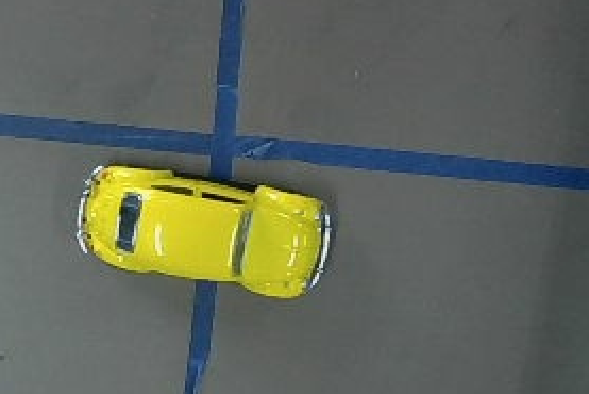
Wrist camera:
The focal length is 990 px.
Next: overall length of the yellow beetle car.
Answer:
11.4 cm
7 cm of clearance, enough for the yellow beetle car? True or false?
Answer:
true
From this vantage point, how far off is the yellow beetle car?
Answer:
43.0 cm
